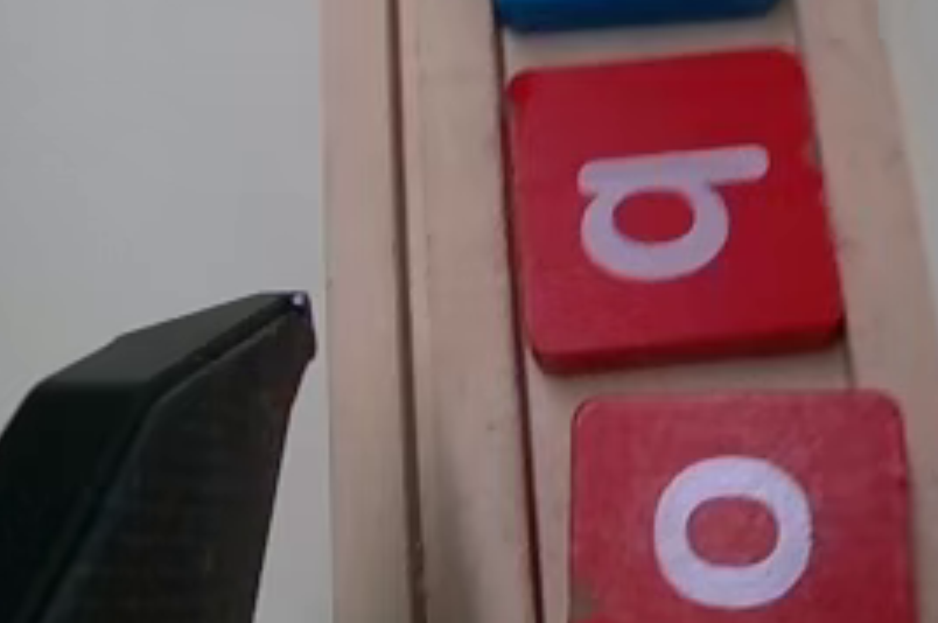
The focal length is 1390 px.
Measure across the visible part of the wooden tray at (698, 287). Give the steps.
Real span ~ 5.7 cm
Opposite edges: (329, 297), (924, 282)
Span in pixels = sqrt((924 - 329)**2 + (297 - 282)**2) = 595 px
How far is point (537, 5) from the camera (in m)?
0.136
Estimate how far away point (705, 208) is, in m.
0.130
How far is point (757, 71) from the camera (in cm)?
13.5
